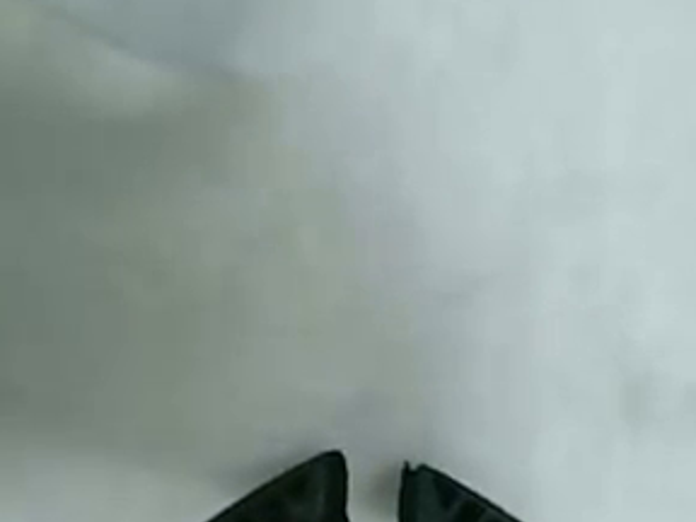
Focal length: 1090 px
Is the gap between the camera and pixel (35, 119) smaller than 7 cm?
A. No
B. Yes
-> A. No
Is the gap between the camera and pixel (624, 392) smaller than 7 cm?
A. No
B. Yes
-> A. No
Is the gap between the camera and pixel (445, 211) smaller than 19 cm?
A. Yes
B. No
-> A. Yes
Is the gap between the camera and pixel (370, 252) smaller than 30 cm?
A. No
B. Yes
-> B. Yes
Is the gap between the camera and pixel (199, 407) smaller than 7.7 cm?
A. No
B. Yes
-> A. No
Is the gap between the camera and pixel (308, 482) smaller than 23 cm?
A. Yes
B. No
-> A. Yes
